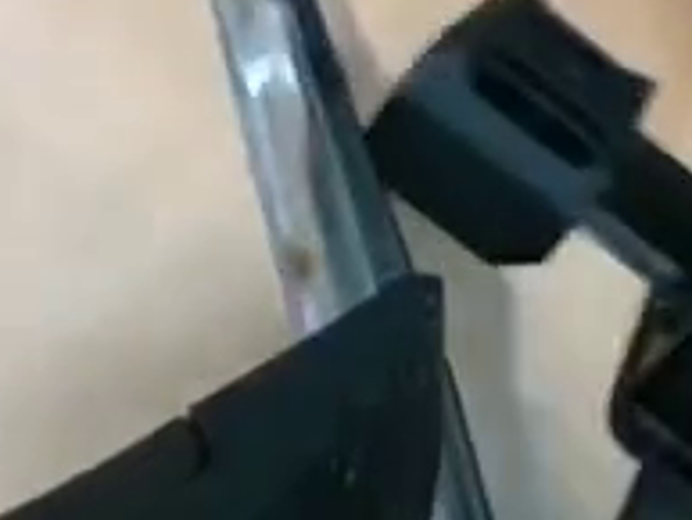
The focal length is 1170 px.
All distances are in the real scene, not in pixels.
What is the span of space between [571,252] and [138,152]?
3.63 inches

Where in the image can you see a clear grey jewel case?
[281,95]

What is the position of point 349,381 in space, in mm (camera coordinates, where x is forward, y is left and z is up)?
(83, -1, -8)

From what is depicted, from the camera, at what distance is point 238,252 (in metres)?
0.22

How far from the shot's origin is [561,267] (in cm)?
24.5

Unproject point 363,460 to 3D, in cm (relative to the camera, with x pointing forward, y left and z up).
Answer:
(8.1, -0.2, -1.3)

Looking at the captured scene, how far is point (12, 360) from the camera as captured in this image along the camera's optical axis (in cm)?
19.6

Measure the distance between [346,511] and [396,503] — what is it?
11 millimetres

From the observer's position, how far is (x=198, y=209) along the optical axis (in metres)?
0.22

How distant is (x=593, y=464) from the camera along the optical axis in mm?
229

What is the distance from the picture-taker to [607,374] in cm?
24.0

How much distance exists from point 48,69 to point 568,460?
0.12 meters

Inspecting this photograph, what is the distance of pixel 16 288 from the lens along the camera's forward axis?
20.1cm

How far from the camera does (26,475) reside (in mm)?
191

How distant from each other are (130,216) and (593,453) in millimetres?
99
